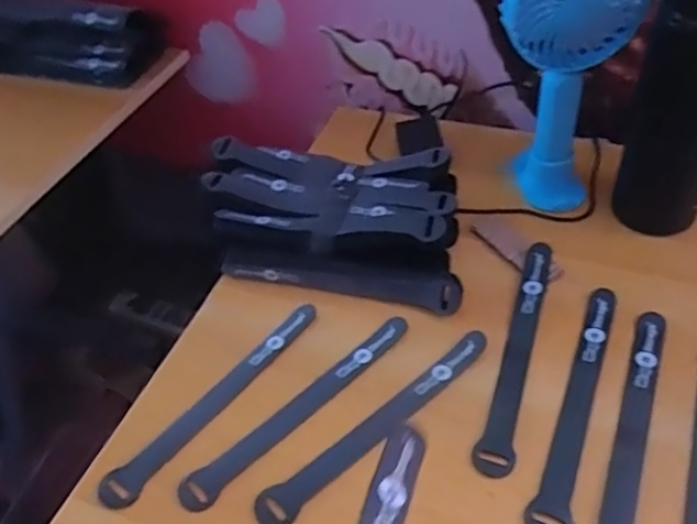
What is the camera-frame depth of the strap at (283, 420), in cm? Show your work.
Opposite edges: (181, 505), (406, 324)
Physical size parallel to the image plane: about 20.5 cm
Apparent size = sqrt((406 - 181)^2 + (505 - 324)^2) = 289 px
Focal length: about 640 px
Distance = focal length * physical size / apparent size = 640 * 20.5 / 289 = 45.4 cm
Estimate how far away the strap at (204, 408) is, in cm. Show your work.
Opposite edges: (304, 305), (104, 505)
Physical size parallel to the image plane: about 20.7 cm
Apparent size = sqrt((304 - 104)^2 + (505 - 305)^2) = 283 px
Distance = focal length * physical size / apparent size = 640 * 20.7 / 283 = 46.8 cm
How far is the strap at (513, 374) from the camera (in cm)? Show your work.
Opposite edges: (534, 243), (491, 478)
Physical size parallel to the image plane: about 17.5 cm
Apparent size = sqrt((534 - 491)^2 + (478 - 243)^2) = 239 px
Distance = focal length * physical size / apparent size = 640 * 17.5 / 239 = 46.9 cm
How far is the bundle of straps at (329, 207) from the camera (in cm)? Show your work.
Opposite edges: (204, 188), (457, 201)
Physical size parallel to the image plane: about 22.2 cm
Apparent size = sqrt((457 - 204)^2 + (201 - 188)^2) = 253 px
Distance = focal length * physical size / apparent size = 640 * 22.2 / 253 = 56.2 cm
